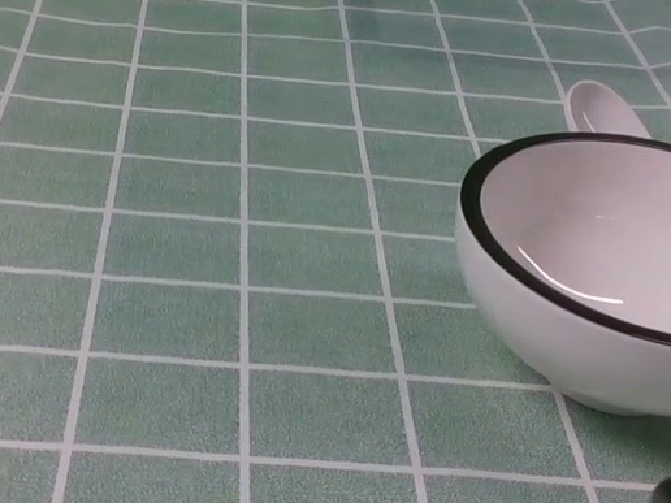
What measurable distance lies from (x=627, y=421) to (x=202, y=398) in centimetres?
12.5

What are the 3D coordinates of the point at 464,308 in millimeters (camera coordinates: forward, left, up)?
(386, -42, -19)

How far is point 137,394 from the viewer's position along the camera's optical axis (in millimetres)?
329

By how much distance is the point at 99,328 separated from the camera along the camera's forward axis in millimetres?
351

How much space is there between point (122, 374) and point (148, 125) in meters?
0.150

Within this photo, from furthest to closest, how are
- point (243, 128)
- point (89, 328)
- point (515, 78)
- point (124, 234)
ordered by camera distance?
point (515, 78) > point (243, 128) > point (124, 234) > point (89, 328)

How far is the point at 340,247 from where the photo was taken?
1.331 ft

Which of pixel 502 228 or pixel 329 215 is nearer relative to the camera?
pixel 502 228

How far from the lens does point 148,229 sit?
0.398 meters

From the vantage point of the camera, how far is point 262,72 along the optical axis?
510 mm

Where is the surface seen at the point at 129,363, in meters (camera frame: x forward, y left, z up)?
(0.340, 0.060, -0.033)

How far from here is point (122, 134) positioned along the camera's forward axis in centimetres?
44.9

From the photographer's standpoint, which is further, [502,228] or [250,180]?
[250,180]

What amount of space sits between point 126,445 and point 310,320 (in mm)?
80

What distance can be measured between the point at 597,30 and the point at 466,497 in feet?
1.126

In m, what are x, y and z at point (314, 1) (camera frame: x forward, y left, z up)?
(0.578, 0.011, 0.123)

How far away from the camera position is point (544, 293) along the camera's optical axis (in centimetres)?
30.8

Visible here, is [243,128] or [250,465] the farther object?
[243,128]

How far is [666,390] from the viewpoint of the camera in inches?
12.15

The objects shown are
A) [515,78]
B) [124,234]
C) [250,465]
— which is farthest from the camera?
[515,78]

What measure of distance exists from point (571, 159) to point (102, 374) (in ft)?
0.536

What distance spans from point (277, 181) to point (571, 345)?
0.160 meters

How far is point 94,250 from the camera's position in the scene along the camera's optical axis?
1.257 feet
